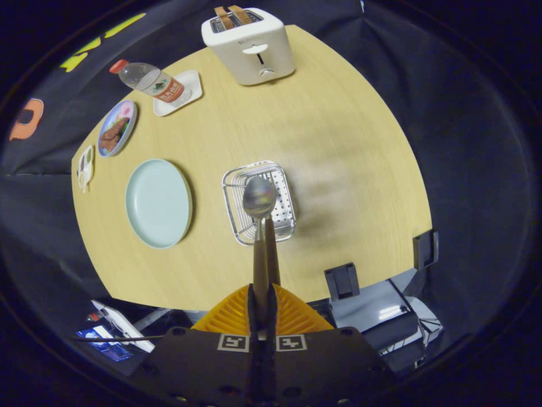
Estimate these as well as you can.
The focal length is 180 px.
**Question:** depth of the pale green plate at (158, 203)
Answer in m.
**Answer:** 0.334 m

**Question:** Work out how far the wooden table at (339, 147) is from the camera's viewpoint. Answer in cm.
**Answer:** 27.6 cm

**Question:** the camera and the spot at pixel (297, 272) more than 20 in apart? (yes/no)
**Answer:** no

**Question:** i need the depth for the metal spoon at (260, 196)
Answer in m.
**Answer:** 0.186 m

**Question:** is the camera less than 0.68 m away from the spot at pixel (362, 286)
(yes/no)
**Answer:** yes

